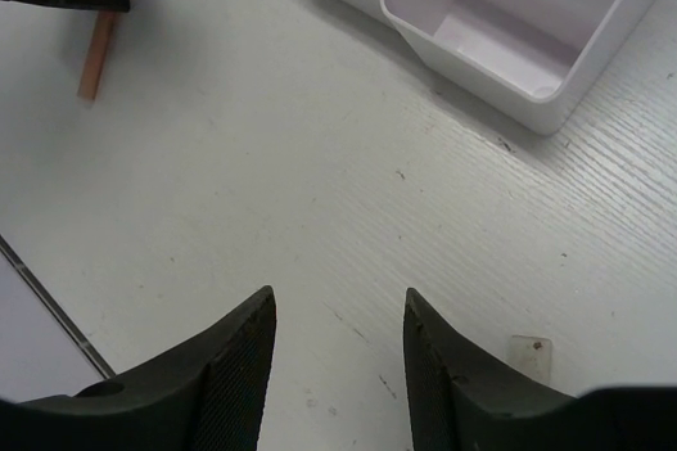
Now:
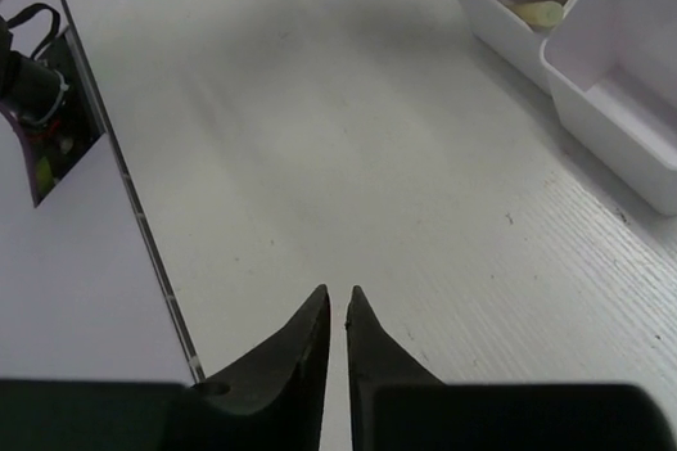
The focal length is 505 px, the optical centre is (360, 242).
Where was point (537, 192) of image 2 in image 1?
[420, 140]
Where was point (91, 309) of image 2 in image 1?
[3, 380]
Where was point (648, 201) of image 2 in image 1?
[525, 125]
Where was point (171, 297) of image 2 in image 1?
[85, 343]
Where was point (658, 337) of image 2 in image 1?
[564, 254]
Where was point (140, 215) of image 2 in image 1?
[20, 265]
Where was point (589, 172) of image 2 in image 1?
[464, 108]
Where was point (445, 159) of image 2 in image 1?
[321, 129]
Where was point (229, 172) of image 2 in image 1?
[102, 197]
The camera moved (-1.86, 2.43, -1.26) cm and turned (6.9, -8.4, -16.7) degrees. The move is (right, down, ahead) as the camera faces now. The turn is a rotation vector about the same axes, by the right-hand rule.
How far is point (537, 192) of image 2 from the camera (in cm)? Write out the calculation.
In image 1: (420, 140)
Lens distortion: small
With the camera's turn undone = (420, 140) rotated by (-6.9, 8.4, 16.7) degrees = (513, 232)
Parallax in y = 232 - 192 = 40 px
Pixels from centre = 232 - 242 = -10 px
Depth = (focal length · move down - pixels from centre · move ahead) / parallax = (505 · 2.43 - (-10) · (-1.26)) / 40 = (1227.15 - 12.6) / 40 = 1214.55 / 40 = 30.4 cm
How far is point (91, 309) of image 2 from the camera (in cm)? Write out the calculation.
In image 1: (3, 380)
Lens distortion: small
With the camera's turn undone = (3, 380) rotated by (-6.9, 8.4, 16.7) degrees = (65, 338)
Parallax in y = 338 - 309 = 29 px
Pixels from centre = 338 - 242 = 96 px
Depth = (focal length · move down - pixels from centre · move ahead) / parallax = (505 · 2.43 - 96 · (-1.26)) / 29 = (1227.15 - (-120.96)) / 29 = 1348.11 / 29 = 46.5 cm
